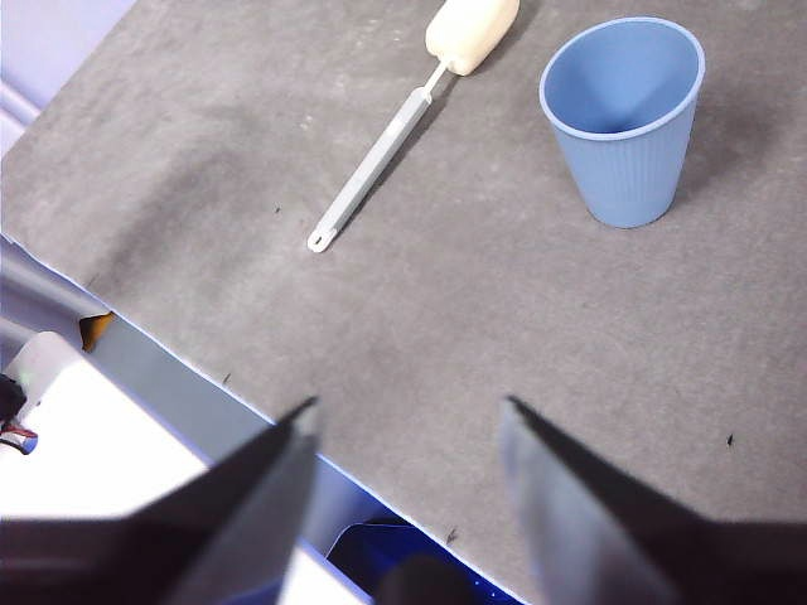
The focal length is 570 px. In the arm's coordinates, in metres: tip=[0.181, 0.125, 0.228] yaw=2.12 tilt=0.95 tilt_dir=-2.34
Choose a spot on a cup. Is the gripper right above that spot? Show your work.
Cup: pixel (627, 120)
Spot straight below the gripper: (542, 544)
Offset right in the image ~ 0.087 m
Offset up in the image ~ 0.245 m
Image right, in the arm's axes = (cos(yaw), sin(yaw)) = (cos(2.12), sin(2.12)) = (-0.522, 0.853)
Image up, in the arm's axes = (-sin(yaw), cos(yaw)) = (-0.853, -0.522)
Move = offset right * image right + offset up * image up = 0.087 * (-0.522, 0.853) + 0.245 * (-0.853, -0.522) = (-0.254, -0.054) m
Goal = tip + move = (0.181, 0.125) + (-0.254, -0.054) = (-0.073, 0.071) m
Length of the move = sqrt((-0.254)**2 + (-0.054)**2) = 0.260 m
Lined up (within 0.02 m)? 0.260 >= 0.02, so no
